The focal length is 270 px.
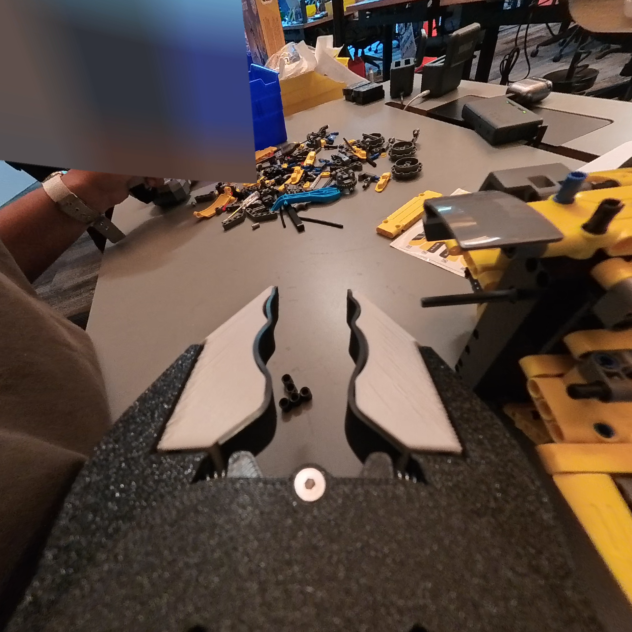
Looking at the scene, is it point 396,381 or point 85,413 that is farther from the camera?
point 85,413

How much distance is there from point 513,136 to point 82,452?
56.3cm

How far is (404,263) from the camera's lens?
255mm

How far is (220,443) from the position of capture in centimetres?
6.3

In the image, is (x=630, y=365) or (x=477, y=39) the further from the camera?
(x=477, y=39)

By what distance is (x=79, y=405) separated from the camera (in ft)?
0.64

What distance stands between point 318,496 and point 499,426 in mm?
49

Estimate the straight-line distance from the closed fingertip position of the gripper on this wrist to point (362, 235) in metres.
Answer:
0.17

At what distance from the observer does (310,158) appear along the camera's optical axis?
43.6 cm

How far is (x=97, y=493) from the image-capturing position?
0.177 feet

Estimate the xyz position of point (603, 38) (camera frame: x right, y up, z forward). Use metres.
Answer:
(1.486, 1.431, 1.368)

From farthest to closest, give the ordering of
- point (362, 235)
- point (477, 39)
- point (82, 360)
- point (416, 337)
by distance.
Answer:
1. point (477, 39)
2. point (362, 235)
3. point (82, 360)
4. point (416, 337)

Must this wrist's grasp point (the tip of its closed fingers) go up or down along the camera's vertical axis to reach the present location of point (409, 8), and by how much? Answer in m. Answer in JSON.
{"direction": "up", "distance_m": 2.159}

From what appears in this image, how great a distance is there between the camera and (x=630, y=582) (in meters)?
0.07

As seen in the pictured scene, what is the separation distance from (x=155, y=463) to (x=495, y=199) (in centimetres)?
11.9

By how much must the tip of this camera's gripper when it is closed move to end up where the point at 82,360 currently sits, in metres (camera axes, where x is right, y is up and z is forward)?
(-0.197, -0.052, 0.071)

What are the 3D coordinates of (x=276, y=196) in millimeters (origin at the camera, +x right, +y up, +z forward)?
(-57, 174, 384)

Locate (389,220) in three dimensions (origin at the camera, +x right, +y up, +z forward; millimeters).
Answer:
(81, 105, 291)

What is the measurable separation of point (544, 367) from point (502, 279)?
0.126ft

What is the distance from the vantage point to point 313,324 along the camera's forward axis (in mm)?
229

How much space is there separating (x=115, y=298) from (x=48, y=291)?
2.04 m

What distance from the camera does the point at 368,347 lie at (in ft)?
0.31

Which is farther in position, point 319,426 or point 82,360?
point 82,360

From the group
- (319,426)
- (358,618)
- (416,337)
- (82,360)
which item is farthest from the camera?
(82,360)

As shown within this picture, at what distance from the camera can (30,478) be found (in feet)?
0.47

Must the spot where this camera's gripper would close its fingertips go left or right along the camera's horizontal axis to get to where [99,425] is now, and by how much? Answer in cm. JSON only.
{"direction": "left", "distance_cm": 16.2}

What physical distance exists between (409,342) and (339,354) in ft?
0.37
